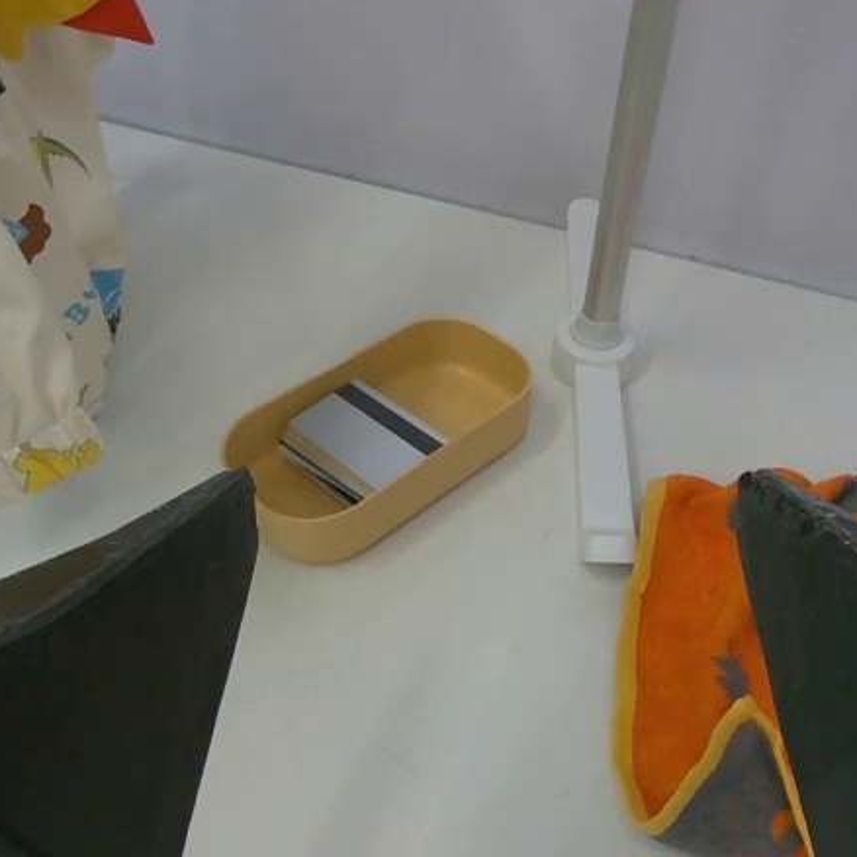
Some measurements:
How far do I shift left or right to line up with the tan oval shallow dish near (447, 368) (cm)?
Probably 4 centimetres to the left.

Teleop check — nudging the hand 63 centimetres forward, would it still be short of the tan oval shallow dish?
no

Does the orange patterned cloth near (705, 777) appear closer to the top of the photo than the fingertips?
No.

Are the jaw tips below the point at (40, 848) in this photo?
No.

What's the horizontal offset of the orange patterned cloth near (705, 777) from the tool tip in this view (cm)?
Something like 8 centimetres to the right.

